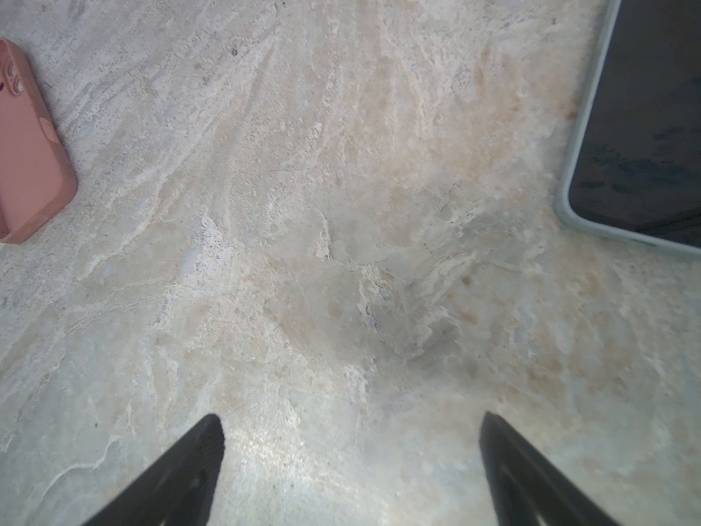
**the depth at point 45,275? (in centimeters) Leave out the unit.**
21.6

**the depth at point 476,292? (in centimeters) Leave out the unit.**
14.9

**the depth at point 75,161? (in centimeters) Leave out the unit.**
22.2

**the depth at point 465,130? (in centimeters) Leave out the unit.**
15.9

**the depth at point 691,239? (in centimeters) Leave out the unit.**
12.3

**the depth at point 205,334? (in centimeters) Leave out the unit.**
18.1

